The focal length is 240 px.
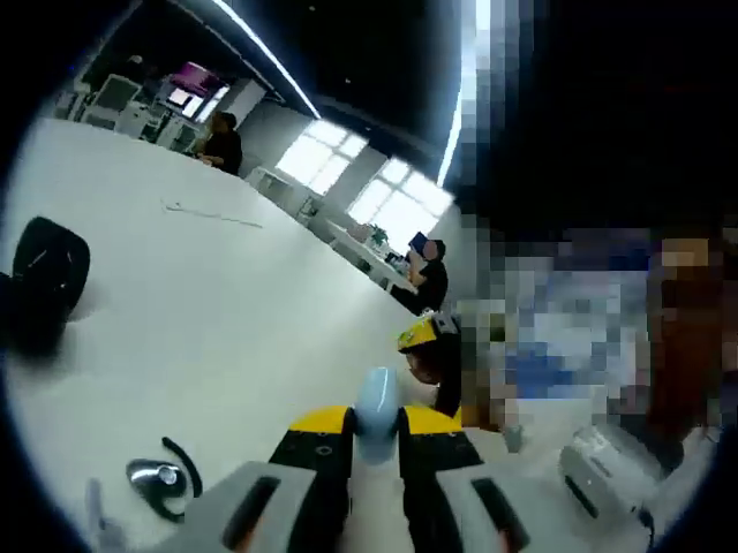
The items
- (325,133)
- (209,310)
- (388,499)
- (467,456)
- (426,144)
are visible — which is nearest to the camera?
(467,456)

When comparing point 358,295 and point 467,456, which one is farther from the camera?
point 358,295

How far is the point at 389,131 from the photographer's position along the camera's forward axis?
139.75 inches

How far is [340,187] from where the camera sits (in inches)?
171.10

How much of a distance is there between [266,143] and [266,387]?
5.84 m

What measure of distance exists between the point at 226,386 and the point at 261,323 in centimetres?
10.9

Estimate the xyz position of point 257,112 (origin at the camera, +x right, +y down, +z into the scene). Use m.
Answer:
(-2.834, -4.374, 4.205)

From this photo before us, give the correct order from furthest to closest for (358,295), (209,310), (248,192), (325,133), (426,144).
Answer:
(325,133) > (426,144) > (248,192) > (358,295) > (209,310)

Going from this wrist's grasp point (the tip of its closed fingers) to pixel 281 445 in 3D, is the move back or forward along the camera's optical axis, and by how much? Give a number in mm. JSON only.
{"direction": "back", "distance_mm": 54}

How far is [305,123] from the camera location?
13.994ft

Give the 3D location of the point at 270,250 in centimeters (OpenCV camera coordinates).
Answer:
(-21.3, -8.5, 46.2)

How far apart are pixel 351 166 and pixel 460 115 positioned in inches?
110.10

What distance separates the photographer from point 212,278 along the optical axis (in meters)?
0.24

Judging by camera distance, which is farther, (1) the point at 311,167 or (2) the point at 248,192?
(1) the point at 311,167

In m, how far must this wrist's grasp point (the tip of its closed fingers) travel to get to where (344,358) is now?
0.19

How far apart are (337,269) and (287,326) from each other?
45.0 centimetres

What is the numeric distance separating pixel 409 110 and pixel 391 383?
368.3 cm

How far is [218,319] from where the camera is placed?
0.20m

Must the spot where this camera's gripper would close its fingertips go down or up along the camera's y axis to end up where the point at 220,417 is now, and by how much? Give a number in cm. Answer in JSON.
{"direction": "down", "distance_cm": 3.3}

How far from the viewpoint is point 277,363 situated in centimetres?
21.3

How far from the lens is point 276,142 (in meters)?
4.32

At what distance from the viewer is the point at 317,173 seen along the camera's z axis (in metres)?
4.37

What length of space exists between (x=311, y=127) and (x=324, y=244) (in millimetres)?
4894

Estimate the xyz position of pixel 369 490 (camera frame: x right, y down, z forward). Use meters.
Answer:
(-0.004, 0.157, 0.145)

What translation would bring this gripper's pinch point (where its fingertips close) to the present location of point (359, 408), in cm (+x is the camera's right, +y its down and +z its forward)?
(-0.5, 0.5, -1.8)

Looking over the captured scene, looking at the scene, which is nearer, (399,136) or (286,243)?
(286,243)

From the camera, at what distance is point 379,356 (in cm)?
39.3
